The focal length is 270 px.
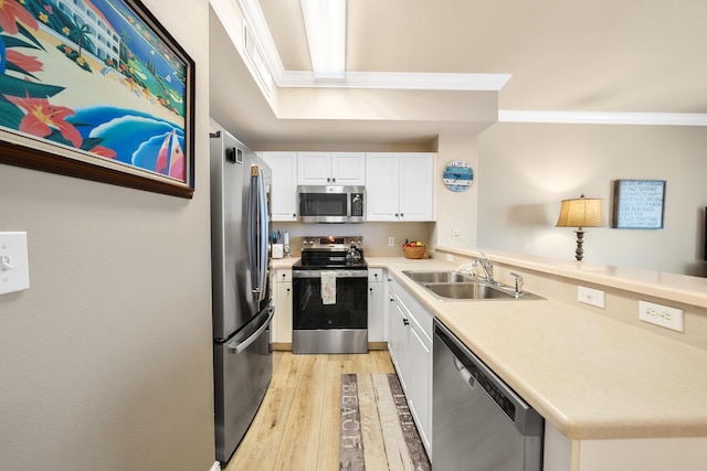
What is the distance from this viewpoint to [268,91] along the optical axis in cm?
229

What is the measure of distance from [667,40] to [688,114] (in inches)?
96.4

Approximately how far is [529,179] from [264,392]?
3.91 meters

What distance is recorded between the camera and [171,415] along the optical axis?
1.06 meters

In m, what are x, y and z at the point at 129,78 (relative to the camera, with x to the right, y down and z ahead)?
(-0.67, -0.47, 0.82)

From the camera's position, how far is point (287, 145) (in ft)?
11.4

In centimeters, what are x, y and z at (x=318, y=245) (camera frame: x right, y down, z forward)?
(-44, 12, 343)

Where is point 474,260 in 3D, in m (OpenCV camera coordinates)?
(0.94, 0.20, 2.12)

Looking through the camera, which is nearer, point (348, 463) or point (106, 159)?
point (106, 159)

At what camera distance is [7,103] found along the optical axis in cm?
52

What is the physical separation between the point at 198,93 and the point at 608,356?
183 centimetres

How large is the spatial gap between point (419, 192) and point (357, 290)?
1337 mm

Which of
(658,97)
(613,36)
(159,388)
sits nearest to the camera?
(159,388)

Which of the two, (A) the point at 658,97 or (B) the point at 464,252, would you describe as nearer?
(B) the point at 464,252

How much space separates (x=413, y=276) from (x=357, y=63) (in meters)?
1.90

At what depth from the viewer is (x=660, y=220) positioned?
3.65 metres

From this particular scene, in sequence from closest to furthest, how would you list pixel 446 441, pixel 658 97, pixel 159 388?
pixel 159 388 < pixel 446 441 < pixel 658 97

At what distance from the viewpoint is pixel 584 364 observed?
78 centimetres

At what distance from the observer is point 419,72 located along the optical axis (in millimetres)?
2521

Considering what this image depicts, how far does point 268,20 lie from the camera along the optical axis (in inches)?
74.0

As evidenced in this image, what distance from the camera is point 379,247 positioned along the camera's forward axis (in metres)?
3.53

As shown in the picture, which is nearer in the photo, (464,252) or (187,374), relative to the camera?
(187,374)

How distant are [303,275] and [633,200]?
444cm
